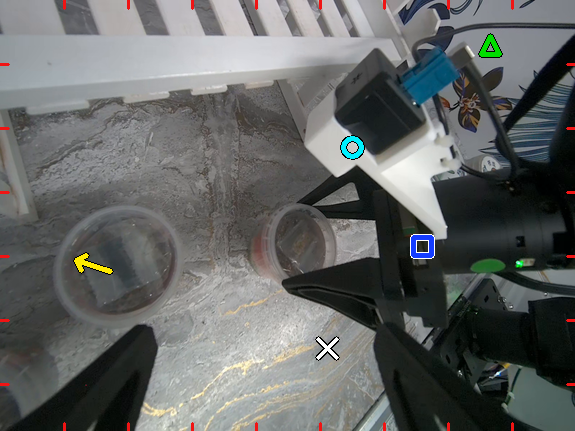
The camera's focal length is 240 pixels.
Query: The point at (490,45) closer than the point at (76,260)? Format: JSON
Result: {"result": false}
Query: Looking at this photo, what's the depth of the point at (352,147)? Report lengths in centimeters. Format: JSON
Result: {"result_cm": 11.9}
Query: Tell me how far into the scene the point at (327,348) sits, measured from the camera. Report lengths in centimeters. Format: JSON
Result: {"result_cm": 27.1}
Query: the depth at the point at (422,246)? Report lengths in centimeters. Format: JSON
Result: {"result_cm": 16.1}
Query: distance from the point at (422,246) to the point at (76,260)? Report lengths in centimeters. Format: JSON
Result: {"result_cm": 20.8}
